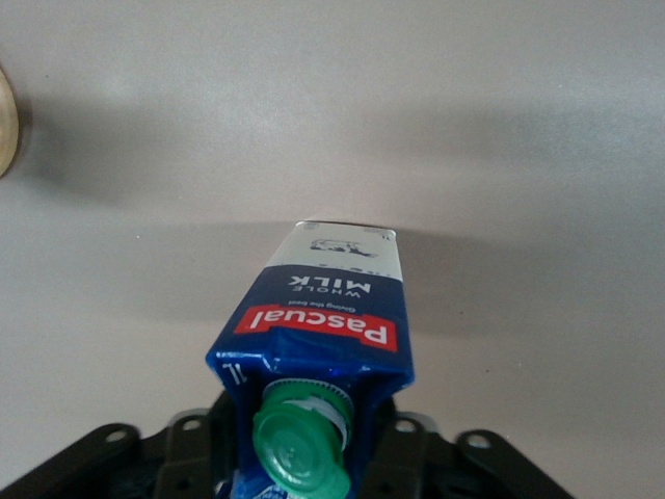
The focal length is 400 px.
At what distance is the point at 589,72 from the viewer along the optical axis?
257 millimetres

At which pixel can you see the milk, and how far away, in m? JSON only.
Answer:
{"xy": [326, 311], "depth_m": 0.157}

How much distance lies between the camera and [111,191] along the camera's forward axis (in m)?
0.31

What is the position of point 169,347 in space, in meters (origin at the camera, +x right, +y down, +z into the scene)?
(-0.145, 0.082, 0.350)

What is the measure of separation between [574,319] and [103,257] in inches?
14.91

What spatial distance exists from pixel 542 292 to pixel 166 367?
321 mm

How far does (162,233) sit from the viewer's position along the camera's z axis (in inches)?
12.50

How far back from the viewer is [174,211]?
0.31 meters

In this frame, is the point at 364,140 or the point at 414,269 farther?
the point at 414,269

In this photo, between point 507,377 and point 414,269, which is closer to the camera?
point 414,269

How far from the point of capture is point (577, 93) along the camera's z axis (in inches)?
10.29

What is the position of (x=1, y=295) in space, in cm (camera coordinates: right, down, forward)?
(-29.1, 3.6, 34.8)

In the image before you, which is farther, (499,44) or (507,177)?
(507,177)

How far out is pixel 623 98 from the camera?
26.0cm

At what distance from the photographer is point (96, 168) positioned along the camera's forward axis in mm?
306

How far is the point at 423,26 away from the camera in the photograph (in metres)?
0.26

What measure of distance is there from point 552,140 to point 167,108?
0.884 feet

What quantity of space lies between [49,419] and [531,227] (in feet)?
1.53
